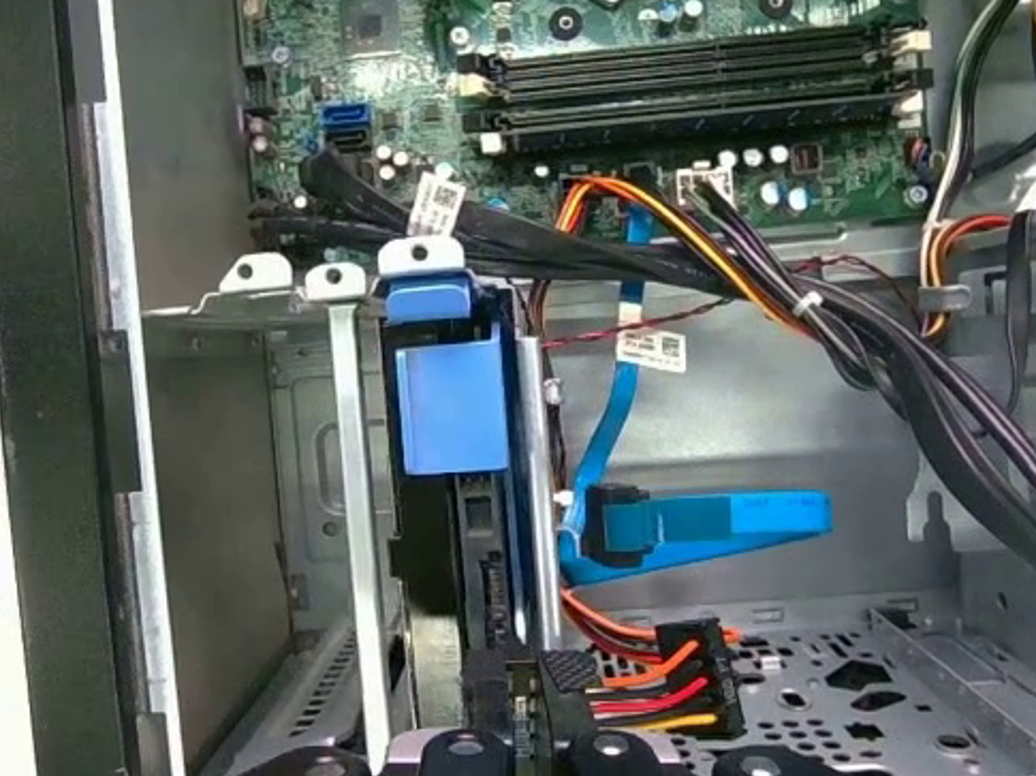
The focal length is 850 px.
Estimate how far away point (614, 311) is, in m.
0.30
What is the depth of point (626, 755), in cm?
10.8
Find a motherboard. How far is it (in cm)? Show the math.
Position in the image: (505, 16)
Opposite edges: (242, 33), (925, 33)
Span in pixels = 925 − 242 = 683 px
Actual span ≈ 24.1 cm
Depth = focal length × actual span / span in pixels = 850 × 24.1 / 683 = 30.0 cm
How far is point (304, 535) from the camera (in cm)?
32.9
